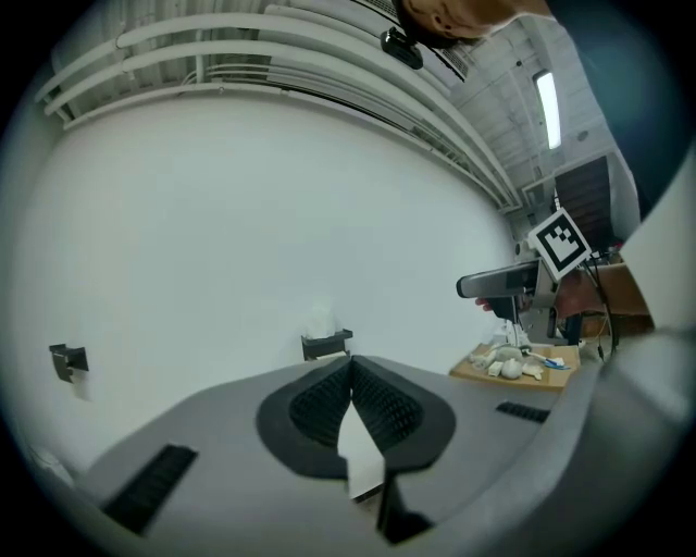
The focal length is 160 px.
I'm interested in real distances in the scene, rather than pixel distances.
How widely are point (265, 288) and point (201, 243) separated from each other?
0.922 ft

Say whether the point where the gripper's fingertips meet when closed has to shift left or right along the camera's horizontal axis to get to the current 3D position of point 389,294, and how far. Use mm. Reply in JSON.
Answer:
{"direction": "right", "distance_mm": 183}

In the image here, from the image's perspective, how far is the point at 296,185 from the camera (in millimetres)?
643

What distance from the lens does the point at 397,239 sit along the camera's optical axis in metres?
0.849

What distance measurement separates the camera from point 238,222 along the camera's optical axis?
1.683ft

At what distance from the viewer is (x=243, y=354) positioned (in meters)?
0.444

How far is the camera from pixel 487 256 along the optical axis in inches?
59.50

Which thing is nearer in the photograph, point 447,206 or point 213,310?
point 213,310

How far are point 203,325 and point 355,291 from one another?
560 millimetres

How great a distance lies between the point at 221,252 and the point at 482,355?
5.126 feet

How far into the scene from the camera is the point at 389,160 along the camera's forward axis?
992 millimetres

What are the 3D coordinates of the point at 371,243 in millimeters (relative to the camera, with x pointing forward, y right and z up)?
(763, 104, 158)

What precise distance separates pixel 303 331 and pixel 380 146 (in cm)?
126.6

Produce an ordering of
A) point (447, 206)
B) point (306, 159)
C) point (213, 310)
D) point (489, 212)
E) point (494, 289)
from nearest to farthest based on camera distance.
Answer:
point (494, 289) → point (213, 310) → point (306, 159) → point (447, 206) → point (489, 212)

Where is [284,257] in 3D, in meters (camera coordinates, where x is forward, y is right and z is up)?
(0.569, -0.235, 0.070)

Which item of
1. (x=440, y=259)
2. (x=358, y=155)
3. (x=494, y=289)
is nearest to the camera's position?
(x=494, y=289)

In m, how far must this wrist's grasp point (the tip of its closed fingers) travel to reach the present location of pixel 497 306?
0.259

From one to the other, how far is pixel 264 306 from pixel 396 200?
35.13 inches

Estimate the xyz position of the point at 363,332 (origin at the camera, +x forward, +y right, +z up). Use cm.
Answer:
(65.6, 6.0, -23.2)

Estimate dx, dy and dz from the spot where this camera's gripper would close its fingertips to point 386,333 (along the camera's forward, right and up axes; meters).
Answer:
(0.596, 0.160, -0.204)

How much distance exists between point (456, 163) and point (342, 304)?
186.9 centimetres

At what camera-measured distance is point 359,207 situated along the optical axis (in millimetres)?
775

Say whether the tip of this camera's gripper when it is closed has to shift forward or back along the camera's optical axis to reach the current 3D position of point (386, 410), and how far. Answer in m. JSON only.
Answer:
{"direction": "back", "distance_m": 0.041}

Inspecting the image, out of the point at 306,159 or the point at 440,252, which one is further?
the point at 440,252

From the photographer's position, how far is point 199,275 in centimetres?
42.6

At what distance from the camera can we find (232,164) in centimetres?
52.5
